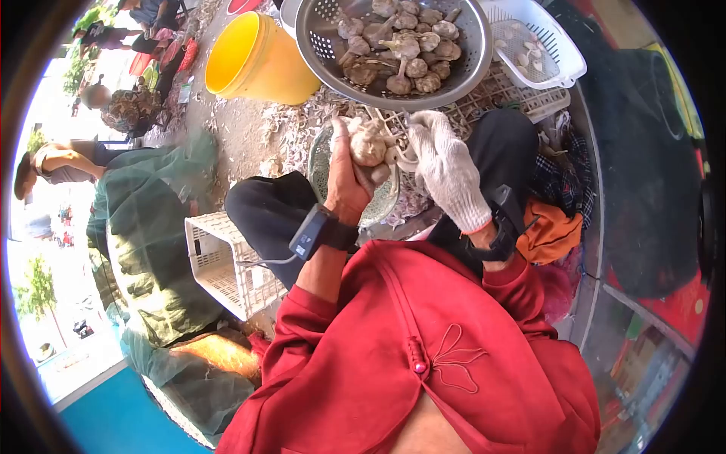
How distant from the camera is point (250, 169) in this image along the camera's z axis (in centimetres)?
105.8

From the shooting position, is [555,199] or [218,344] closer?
[555,199]

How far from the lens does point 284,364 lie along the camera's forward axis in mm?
251

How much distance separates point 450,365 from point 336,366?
0.392ft

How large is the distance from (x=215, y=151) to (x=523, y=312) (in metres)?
1.607

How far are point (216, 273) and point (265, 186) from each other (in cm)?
98.4

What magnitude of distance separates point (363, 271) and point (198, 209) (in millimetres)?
1637

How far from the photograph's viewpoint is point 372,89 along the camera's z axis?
16.30 inches

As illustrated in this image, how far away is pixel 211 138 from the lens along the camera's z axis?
110.0 centimetres

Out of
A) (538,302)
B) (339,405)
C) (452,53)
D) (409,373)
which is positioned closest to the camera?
(339,405)

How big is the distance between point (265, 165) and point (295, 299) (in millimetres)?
798

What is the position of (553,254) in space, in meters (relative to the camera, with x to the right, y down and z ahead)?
(0.579, 0.069, 0.531)

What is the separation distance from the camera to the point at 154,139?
1509 mm

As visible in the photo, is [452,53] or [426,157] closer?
[426,157]

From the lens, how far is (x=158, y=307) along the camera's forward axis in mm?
947

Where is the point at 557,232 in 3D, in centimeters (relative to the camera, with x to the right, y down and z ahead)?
(53.6, 0.2, 47.4)

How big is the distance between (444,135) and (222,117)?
1.423 meters

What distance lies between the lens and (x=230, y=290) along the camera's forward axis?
99.2 centimetres

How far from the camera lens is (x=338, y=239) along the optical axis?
31.3cm

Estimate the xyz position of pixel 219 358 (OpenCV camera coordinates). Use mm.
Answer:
(-897, 795, 1088)

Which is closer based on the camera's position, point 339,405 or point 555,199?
point 339,405

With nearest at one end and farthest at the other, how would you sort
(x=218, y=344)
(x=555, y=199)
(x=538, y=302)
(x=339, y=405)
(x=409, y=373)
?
(x=339, y=405), (x=409, y=373), (x=538, y=302), (x=555, y=199), (x=218, y=344)

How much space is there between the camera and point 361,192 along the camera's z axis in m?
0.315
